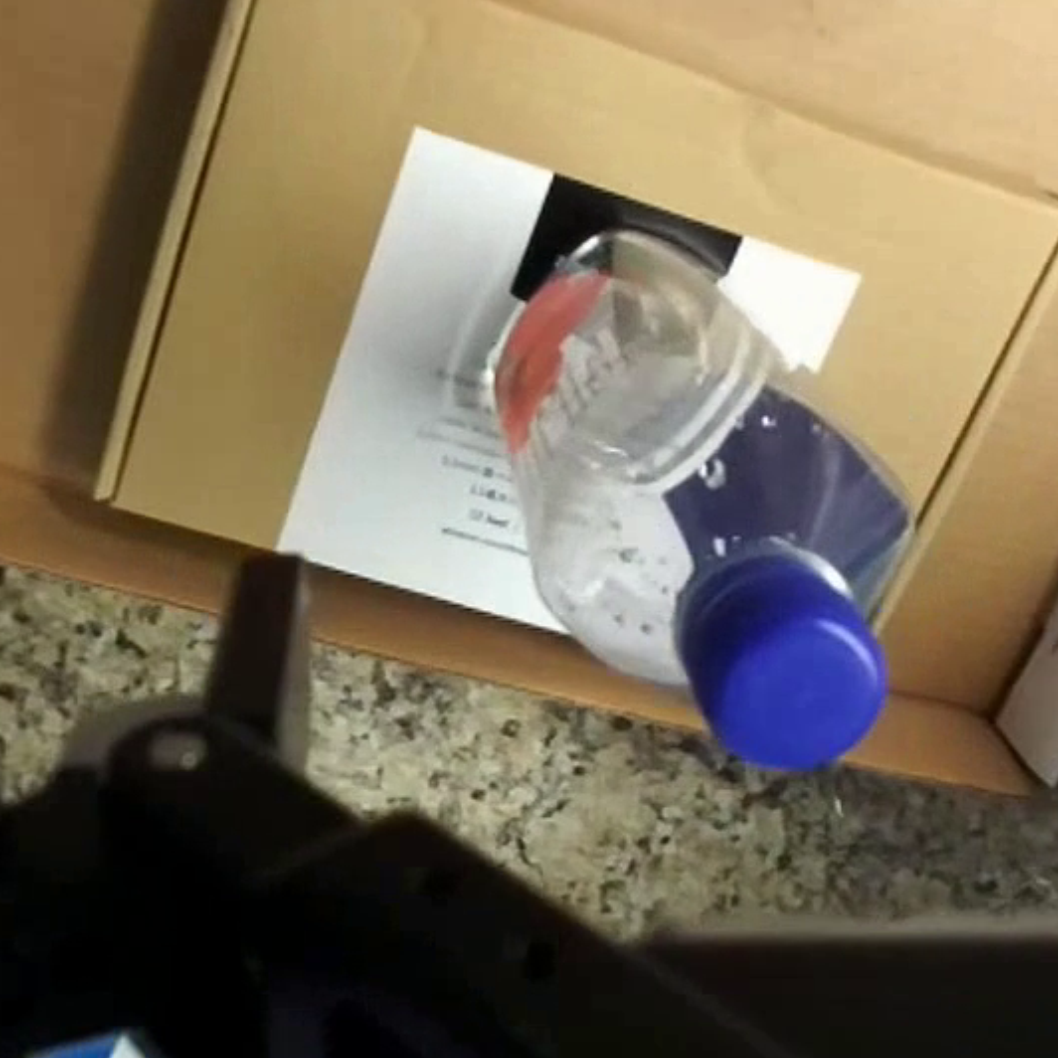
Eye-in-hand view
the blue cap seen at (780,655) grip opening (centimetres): 2.9
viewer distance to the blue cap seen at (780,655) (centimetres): 22.8
